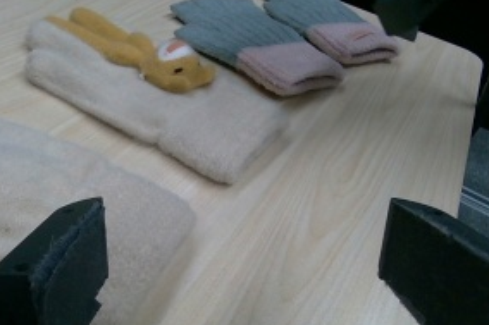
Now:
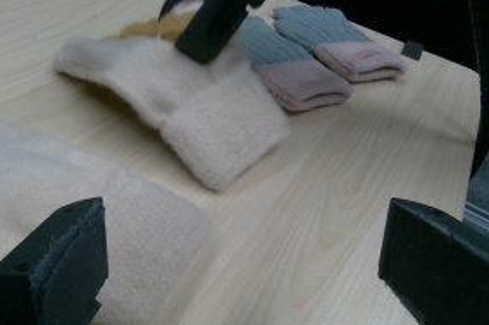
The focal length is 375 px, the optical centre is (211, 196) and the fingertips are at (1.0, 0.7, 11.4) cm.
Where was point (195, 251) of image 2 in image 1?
[177, 246]
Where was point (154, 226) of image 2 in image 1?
[133, 219]
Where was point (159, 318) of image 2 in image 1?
[139, 318]
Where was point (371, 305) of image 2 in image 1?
[364, 297]
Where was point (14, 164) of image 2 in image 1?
out of view
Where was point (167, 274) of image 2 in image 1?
[147, 271]
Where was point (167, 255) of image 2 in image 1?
[147, 250]
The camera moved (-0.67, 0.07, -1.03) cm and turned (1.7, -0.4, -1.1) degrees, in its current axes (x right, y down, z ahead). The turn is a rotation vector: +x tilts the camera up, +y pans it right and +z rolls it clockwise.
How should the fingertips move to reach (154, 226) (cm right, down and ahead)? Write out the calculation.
Same point in image 1: (133, 219)
Lens distortion: small
Without the rotation = (133, 219) rotated by (-1.7, 0.4, 1.1) degrees = (135, 229)
Disparity in x = 135 − 154 = -19 px
Pixels from centre = 135 − 211 = -76 px
Depth = (focal length × move right − pixels from centre × move ahead) ÷ disparity = (375 × (-0.67) − (-76) × (-1.03)) ÷ (-19) = (-251.25 − 78.28) ÷ (-19) = -329.53 ÷ (-19) = 17.3 cm
Right of the camera = (x − centre x) × depth ÷ focal length = (154 − 211) × 17.3 ÷ 375 = -2.6 cm
Down from the camera = (y − centre y) × depth ÷ focal length = (226 − 196) × 17.3 ÷ 375 = 1.4 cm
From the fingertips = (right, down, depth) − fingertips = (-2.6, 1.4, 17.3) − (1.0, 0.7, 11.4) = (-3.6, 0.7, 5.9) cm
Between the fingers? no
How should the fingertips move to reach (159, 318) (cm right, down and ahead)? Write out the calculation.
Same point in image 1: (139, 318)
Lens distortion: small
Without the rotation = (139, 318) rotated by (-1.7, 0.4, 1.1) degrees = (139, 329)
Disparity in x = 139 − 159 = -20 px
Pixels from centre = 139 − 211 = -72 px
Depth = (focal length × move right − pixels from centre × move ahead) ÷ disparity = (375 × (-0.67) − (-72) × (-1.03)) ÷ (-20) = (-251.25 − 74.16) ÷ (-20) = -325.41 ÷ (-20) = 16.3 cm
Right of the camera = (x − centre x) × depth ÷ focal length = (159 − 211) × 16.3 ÷ 375 = -2.3 cm
Down from the camera = (y − centre y) × depth ÷ focal length = (318 − 196) × 16.3 ÷ 375 = 5.3 cm
From the fingertips = (right, down, depth) − fingertips = (-2.3, 5.3, 16.3) − (1.0, 0.7, 11.4) = (-3.3, 4.6, 4.9) cm
Between the fingers? no
